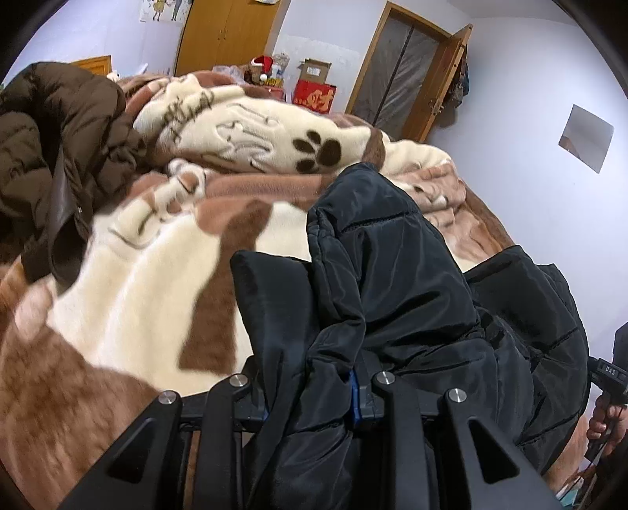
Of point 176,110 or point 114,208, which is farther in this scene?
point 176,110

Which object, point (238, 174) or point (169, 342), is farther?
point (238, 174)

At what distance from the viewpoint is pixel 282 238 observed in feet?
1.368

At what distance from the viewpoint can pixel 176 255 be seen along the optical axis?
0.321 meters

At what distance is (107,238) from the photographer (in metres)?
0.268

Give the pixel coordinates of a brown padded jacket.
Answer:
(59,149)

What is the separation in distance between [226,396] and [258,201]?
432 millimetres

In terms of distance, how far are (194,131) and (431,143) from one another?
2.695 m

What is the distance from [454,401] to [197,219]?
0.422 m

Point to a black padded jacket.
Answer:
(393, 275)

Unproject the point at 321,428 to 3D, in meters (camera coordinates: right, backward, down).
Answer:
(0.004, -0.069, 0.054)

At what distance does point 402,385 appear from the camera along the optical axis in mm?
70

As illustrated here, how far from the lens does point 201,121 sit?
438 millimetres

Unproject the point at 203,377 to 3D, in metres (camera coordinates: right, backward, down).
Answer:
(-0.122, -0.234, 0.121)

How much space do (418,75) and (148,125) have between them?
3148 millimetres

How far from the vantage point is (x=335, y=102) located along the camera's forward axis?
2.166 meters

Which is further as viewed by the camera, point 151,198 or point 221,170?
point 221,170

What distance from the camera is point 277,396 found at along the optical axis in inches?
2.96

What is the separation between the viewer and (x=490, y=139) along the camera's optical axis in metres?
1.370
